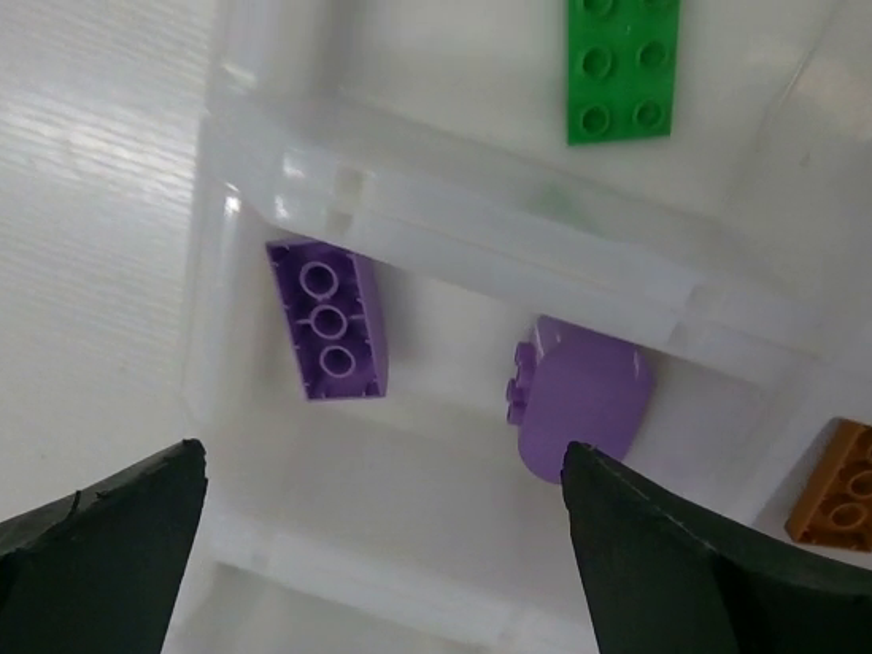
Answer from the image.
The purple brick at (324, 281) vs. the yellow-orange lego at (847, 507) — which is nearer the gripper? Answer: The purple brick
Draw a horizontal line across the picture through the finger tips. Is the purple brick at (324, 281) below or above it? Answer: Above
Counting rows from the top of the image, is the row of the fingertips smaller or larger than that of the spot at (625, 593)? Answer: Smaller
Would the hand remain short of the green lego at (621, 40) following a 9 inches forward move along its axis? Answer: No
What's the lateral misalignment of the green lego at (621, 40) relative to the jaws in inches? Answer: Right: 2.7 inches
